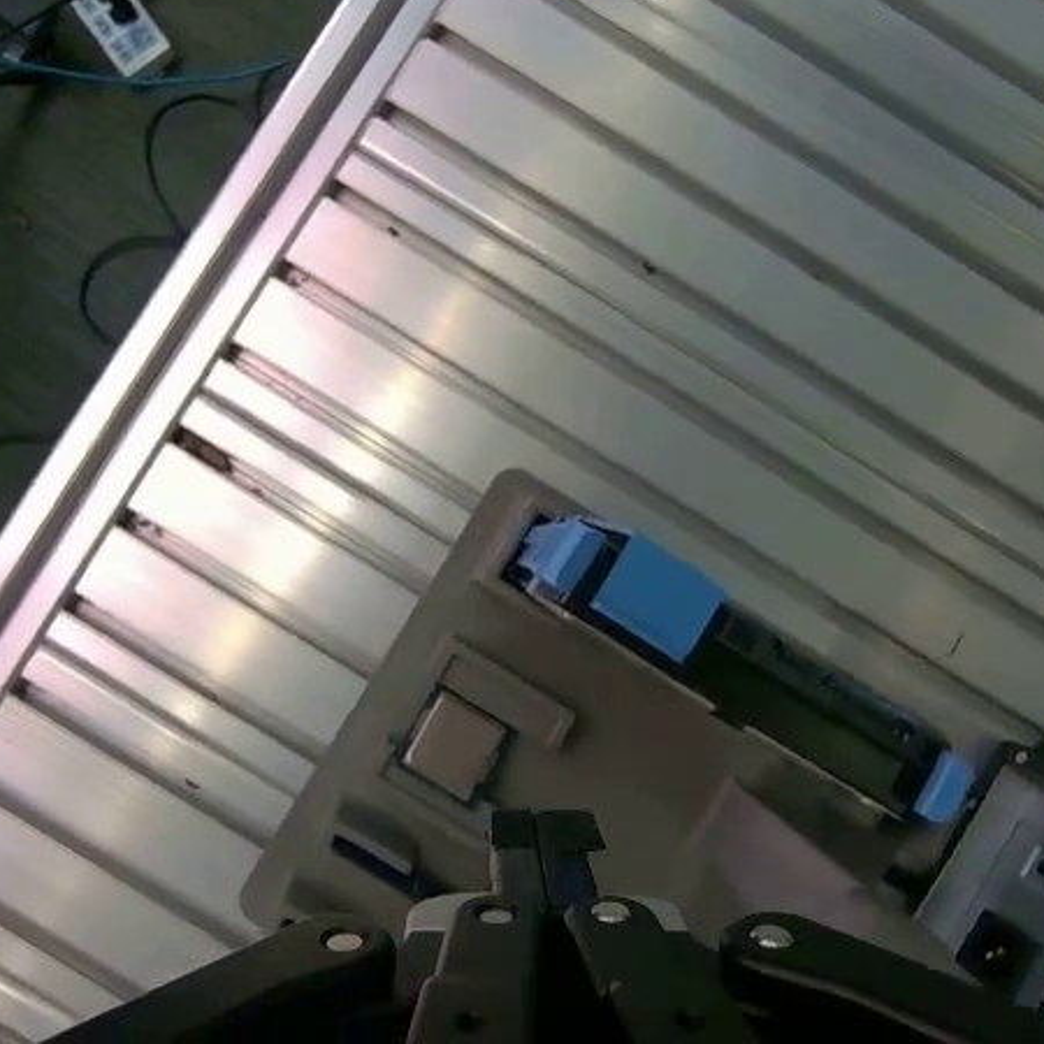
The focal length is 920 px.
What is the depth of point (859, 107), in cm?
39.1
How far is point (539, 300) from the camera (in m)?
0.383
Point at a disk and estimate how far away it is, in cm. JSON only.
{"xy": [796, 699], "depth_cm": 22.2}
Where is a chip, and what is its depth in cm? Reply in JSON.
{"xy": [455, 738], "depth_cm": 35.6}
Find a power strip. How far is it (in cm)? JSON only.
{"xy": [114, 26], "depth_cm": 121.2}
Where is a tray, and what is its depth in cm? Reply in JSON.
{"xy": [669, 743], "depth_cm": 36.7}
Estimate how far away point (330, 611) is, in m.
0.374
